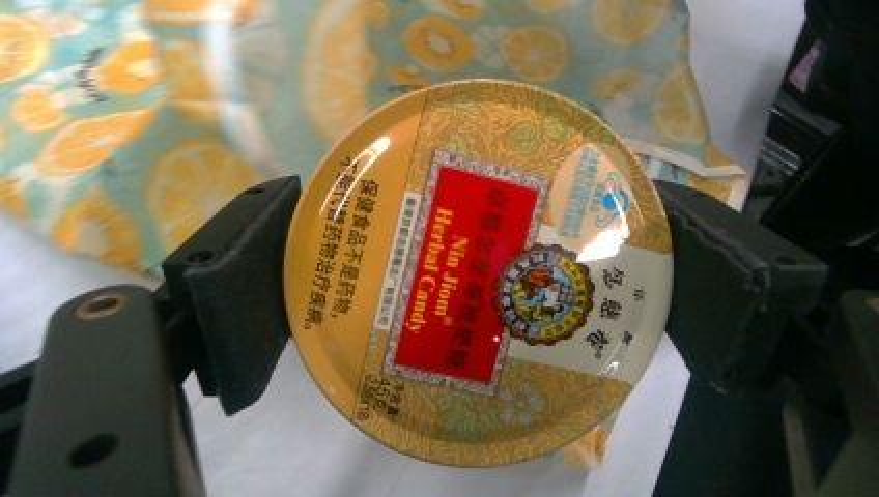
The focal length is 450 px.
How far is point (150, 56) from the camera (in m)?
0.256
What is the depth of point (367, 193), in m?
0.073
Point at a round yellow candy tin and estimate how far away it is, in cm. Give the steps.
Location: (477, 266)
Edge pixels: (285, 273), (670, 273)
Apparent size = 670 - 285 = 385 px
Physical size ≈ 6.4 cm
Depth = focal length * physical size / apparent size = 450 * 6.4 / 385 = 7.5 cm
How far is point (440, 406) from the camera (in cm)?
7.5
